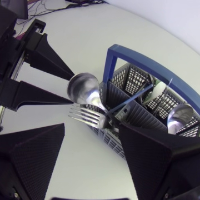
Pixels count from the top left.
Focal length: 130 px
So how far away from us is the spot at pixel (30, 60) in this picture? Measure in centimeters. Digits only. 15.1
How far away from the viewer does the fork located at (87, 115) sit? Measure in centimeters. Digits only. 19.2
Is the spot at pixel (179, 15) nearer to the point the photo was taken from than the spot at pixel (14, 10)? yep
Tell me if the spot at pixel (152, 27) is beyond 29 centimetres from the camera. yep
